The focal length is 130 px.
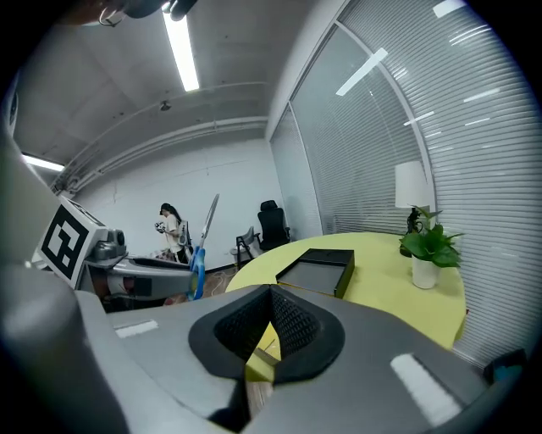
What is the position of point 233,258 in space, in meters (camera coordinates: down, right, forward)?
(0.848, -0.796, 2.563)

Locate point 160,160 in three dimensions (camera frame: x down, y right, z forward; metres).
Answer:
(-1.280, -2.443, 2.158)

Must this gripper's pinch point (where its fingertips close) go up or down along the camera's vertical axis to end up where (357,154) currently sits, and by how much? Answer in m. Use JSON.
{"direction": "up", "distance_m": 0.525}

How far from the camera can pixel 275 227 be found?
2517 mm

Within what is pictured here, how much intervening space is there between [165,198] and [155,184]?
17.15 inches

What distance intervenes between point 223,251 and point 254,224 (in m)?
0.864

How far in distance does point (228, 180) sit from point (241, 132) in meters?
1.163

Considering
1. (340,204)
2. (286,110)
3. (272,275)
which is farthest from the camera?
(286,110)

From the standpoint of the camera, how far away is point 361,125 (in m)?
0.663

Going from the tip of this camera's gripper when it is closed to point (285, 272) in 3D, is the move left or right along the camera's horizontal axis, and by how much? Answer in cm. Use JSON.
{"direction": "right", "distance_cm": 6.1}

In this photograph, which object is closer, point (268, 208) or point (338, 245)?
point (338, 245)

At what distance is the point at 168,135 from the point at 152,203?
56.52 inches

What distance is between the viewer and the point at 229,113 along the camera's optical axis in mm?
2185

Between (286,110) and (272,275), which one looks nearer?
(272,275)

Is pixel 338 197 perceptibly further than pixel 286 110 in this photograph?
No

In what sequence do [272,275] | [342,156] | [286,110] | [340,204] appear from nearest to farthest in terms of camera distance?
[272,275] → [342,156] → [340,204] → [286,110]

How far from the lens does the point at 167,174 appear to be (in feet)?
7.276

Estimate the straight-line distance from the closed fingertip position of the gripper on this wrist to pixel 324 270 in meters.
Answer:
0.368

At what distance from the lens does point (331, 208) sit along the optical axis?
1.230 meters

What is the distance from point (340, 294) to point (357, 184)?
869 millimetres

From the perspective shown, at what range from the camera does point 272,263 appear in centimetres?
70.8

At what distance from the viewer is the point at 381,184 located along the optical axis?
672 mm

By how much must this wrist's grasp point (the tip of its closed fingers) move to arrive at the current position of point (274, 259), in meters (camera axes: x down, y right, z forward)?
(0.196, 0.029, 0.646)

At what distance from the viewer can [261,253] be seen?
2.697 metres

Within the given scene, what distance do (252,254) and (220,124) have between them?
262.4 cm

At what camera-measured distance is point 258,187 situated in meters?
2.597

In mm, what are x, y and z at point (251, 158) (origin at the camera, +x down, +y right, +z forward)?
(-1263, -408, 2547)
